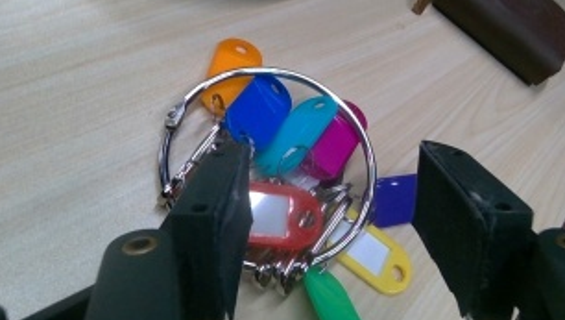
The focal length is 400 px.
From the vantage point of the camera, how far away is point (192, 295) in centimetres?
7.5

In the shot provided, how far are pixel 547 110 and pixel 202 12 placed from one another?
24.6 centimetres

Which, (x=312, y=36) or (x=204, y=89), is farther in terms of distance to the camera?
(x=312, y=36)

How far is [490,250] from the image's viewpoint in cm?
7.1

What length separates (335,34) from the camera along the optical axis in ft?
0.736

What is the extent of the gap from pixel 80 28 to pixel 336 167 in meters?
0.118

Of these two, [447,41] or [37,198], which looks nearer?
[37,198]

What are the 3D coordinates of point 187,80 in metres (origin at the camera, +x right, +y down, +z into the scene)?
(-0.040, -0.034, 0.171)

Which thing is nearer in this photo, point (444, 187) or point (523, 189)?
point (444, 187)

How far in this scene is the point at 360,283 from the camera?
15.8 cm

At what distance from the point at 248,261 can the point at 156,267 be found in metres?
0.077

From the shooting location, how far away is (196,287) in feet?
0.244

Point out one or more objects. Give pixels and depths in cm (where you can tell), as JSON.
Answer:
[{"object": "orange tag", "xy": [235, 58], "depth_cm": 18.2}, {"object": "steel ring", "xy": [370, 163]}]

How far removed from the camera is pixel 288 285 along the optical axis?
0.141 meters

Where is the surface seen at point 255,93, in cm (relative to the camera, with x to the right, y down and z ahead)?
(-1.1, -2.8, 16.7)

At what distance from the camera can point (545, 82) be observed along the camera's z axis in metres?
0.296

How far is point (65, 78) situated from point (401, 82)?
0.168 metres

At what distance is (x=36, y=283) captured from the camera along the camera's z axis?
0.388 feet
